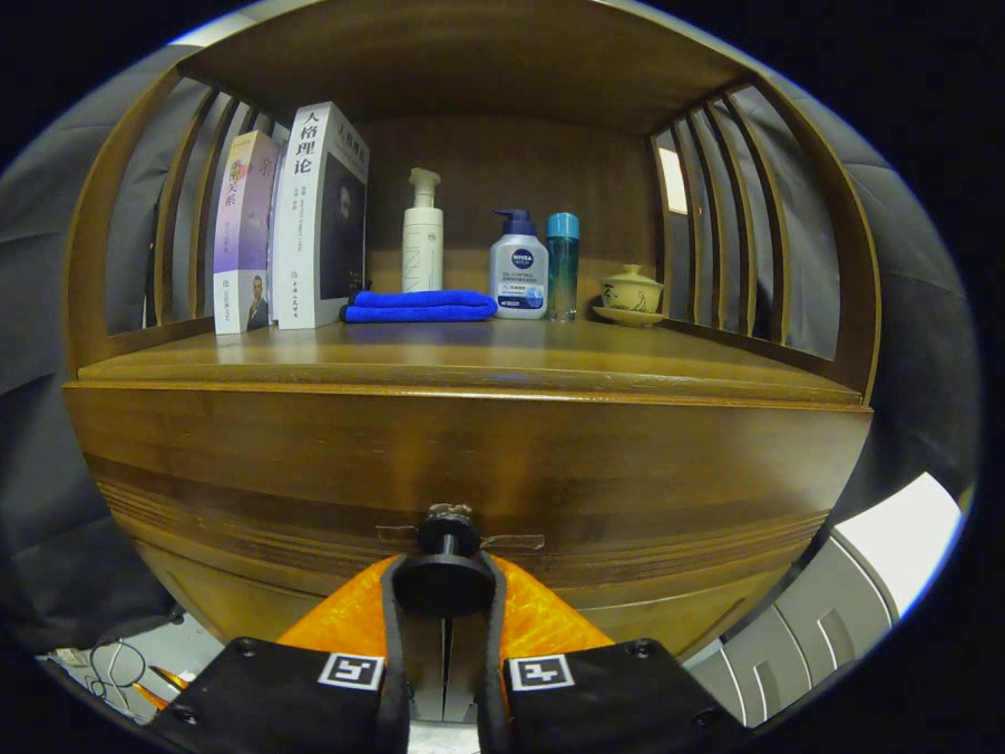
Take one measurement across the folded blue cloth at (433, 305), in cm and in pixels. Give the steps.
True size ≈ 13.0 cm
Edge pixels: (346, 307), (496, 305)
Size in pixels = √((496 - 346)² + (307 - 305)²) = 150 px
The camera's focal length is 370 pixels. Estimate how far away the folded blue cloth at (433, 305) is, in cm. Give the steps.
Depth = focal length × true size / size in pixels = 370 × 13.0 / 150 = 32.1 cm
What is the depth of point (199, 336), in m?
0.27
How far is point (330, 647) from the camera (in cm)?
7.8
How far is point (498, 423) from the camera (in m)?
0.14
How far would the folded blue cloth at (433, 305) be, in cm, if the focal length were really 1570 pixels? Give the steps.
Depth = focal length × true size / size in pixels = 1570 × 13.0 / 150 = 136.1 cm
